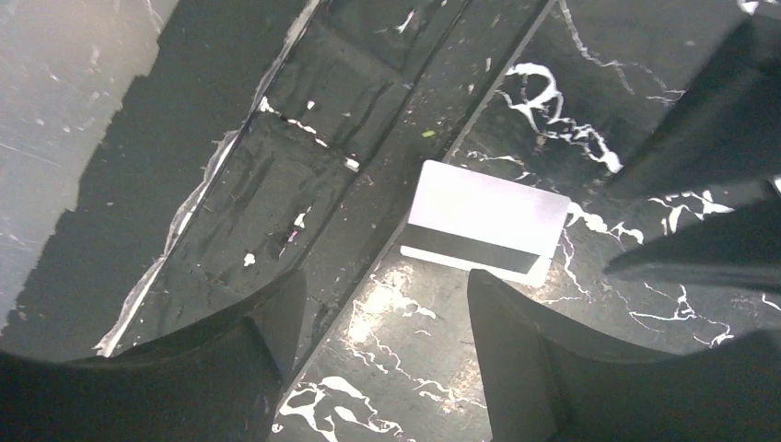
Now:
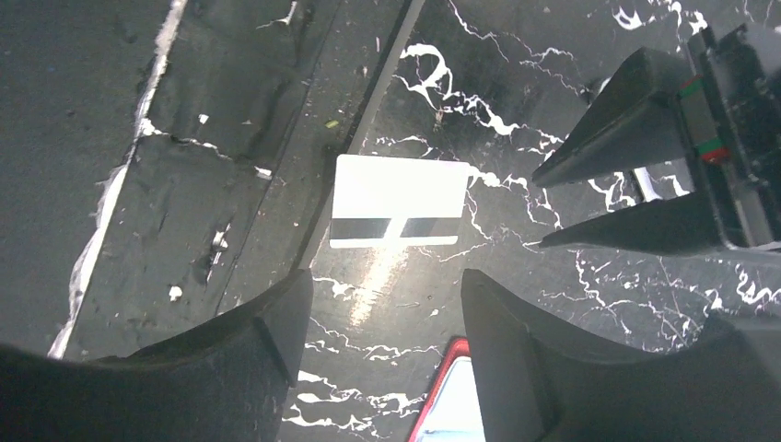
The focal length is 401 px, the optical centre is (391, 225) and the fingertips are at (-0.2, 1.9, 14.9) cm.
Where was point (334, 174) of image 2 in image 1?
[419, 179]
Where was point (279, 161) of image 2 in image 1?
[370, 158]
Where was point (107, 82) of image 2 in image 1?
[242, 60]
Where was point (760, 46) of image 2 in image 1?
out of view
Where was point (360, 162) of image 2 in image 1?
[447, 171]
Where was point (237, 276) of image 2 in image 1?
[308, 264]
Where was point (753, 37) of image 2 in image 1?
out of view
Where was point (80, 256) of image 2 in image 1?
[184, 202]
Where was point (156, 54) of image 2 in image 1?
[285, 43]
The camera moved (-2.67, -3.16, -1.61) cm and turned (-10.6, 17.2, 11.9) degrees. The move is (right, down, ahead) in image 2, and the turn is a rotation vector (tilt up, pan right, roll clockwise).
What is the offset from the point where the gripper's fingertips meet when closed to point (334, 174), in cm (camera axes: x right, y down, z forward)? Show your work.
In image 1: (419, 179)
Lens distortion: small
Corrected for the turn = (419, 179) rotated by (10.6, -17.2, -11.9) degrees = (277, 107)
Shift in y = 107 − 174 = -67 px
Pixels from centre = 107 − 225 = -118 px
Depth = (focal length × move down − pixels from centre × move ahead) ÷ shift = (401 × (-3.16) − (-118) × (-1.61)) ÷ (-67) = (-1267.16 − 189.98) ÷ (-67) = -1457.14 ÷ (-67) = 21.7 cm
Right of the camera = (x − centre x) × depth ÷ focal length = (334 − 391) × 21.7 ÷ 401 = -3.1 cm
Down from the camera = (y − centre y) × depth ÷ focal length = (174 − 225) × 21.7 ÷ 401 = -2.8 cm
Offset = (right, down, depth) − fingertips = (-3.1, -2.8, 21.7) − (-0.2, 1.9, 14.9) = (-2.9, -4.7, 6.8) cm
Would closing now pinch that exact spot? no
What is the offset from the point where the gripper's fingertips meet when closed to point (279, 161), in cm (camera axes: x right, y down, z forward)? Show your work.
In image 1: (370, 158)
Lens distortion: small
Corrected for the turn = (370, 158) rotated by (10.6, -17.2, -11.9) degrees = (216, 91)
Shift in y = 91 − 161 = -70 px
Pixels from centre = 91 − 225 = -134 px
Depth = (focal length × move down − pixels from centre × move ahead) ÷ shift = (401 × (-3.16) − (-134) × (-1.61)) ÷ (-70) = (-1267.16 − 215.74) ÷ (-70) = -1482.9 ÷ (-70) = 21.2 cm
Right of the camera = (x − centre x) × depth ÷ focal length = (279 − 391) × 21.2 ÷ 401 = -5.9 cm
Down from the camera = (y − centre y) × depth ÷ focal length = (161 − 225) × 21.2 ÷ 401 = -3.4 cm
Offset = (right, down, depth) − fingertips = (-5.9, -3.4, 21.2) − (-0.2, 1.9, 14.9) = (-5.7, -5.3, 6.3) cm
Would closing now pinch that exact spot? no
